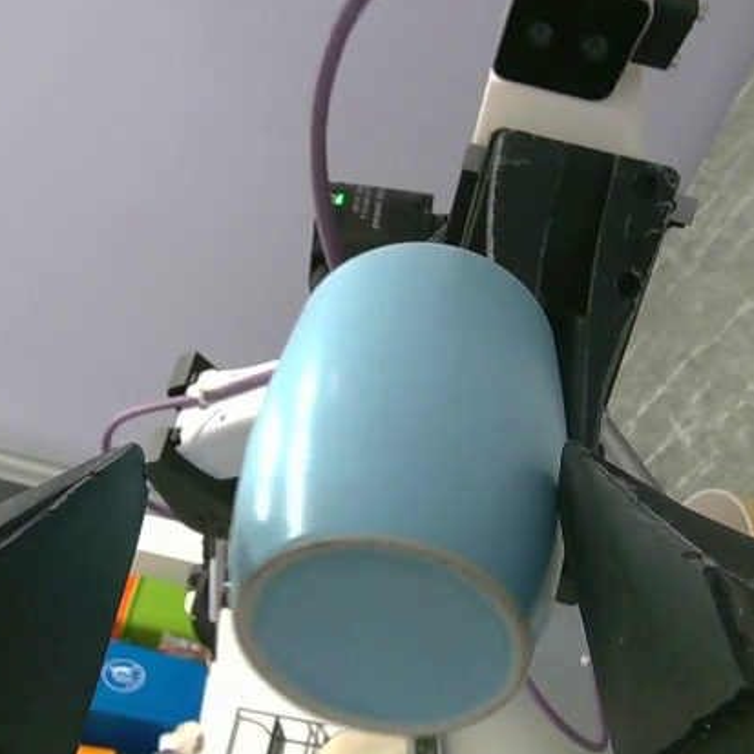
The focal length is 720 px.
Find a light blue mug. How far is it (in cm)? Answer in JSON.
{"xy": [393, 539], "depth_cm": 12.0}
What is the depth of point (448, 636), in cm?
12.8
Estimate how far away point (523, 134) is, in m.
0.224
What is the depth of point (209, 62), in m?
0.709
